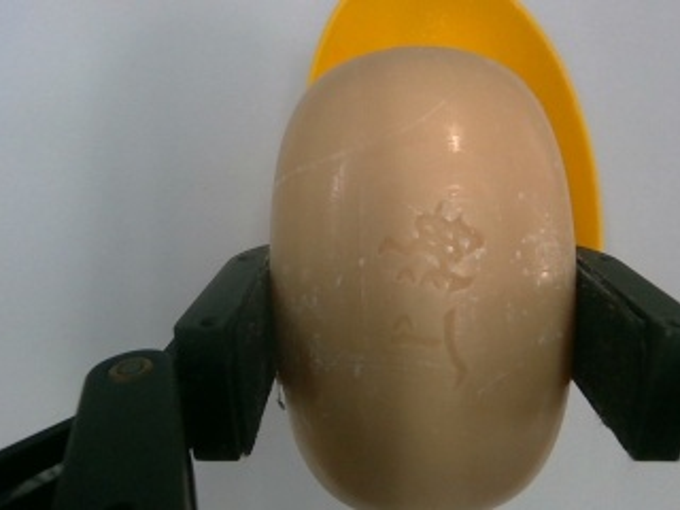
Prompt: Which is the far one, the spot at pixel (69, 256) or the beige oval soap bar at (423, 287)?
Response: I'd go with the spot at pixel (69, 256).

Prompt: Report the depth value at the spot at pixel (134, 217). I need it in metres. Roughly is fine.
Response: It's about 0.17m away.

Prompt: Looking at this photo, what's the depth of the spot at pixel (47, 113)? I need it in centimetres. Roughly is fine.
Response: The camera is 17cm from the spot at pixel (47, 113).

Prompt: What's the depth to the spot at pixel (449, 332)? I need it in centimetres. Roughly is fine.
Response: It's about 7cm away.

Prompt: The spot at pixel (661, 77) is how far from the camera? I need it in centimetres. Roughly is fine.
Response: I'd say 17cm.

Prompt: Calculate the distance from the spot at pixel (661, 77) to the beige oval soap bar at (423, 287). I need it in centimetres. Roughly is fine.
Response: Just about 17cm.

